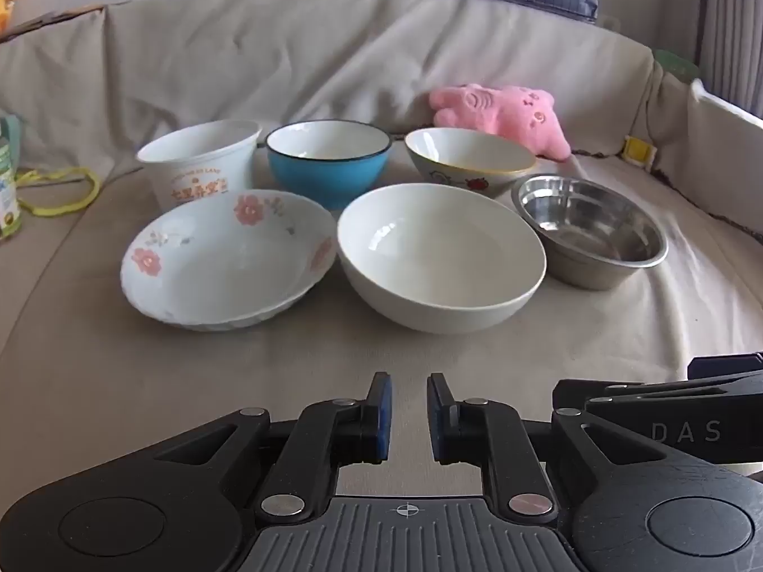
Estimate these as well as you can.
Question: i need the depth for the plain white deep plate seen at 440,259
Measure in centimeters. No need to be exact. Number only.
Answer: 36

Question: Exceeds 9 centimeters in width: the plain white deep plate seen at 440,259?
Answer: Yes

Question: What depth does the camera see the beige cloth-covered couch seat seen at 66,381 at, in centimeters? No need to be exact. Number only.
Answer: 24

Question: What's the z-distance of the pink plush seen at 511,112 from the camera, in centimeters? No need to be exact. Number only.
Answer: 64

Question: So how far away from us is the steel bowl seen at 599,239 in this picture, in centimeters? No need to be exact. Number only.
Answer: 45

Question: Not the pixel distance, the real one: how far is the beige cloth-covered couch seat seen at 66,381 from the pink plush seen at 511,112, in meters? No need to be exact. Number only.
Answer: 0.69

